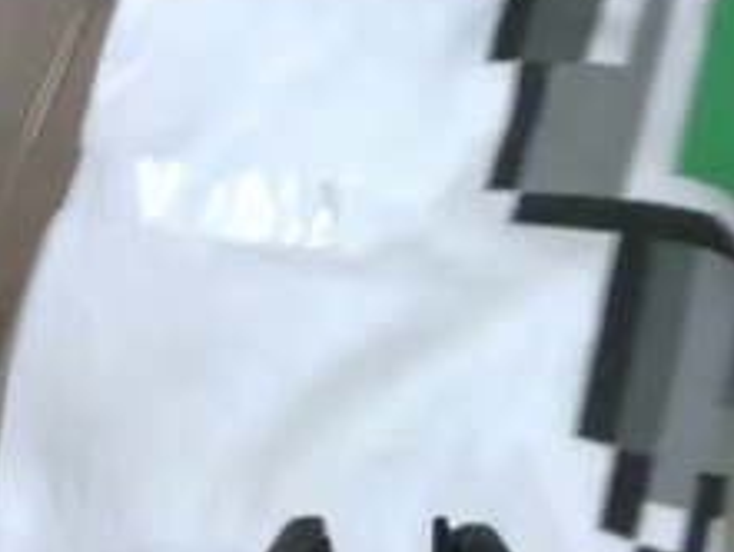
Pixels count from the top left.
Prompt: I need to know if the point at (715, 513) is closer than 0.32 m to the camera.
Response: yes

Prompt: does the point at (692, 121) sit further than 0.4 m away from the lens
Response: no

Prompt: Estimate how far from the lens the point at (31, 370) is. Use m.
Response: ~0.221 m

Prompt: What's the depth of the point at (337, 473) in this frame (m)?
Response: ~0.190 m

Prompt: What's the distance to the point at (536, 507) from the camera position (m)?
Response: ~0.169 m

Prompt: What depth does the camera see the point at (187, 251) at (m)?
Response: ~0.207 m

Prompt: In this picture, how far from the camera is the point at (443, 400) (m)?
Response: ~0.181 m

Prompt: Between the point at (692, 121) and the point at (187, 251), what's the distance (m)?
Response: ~0.096 m

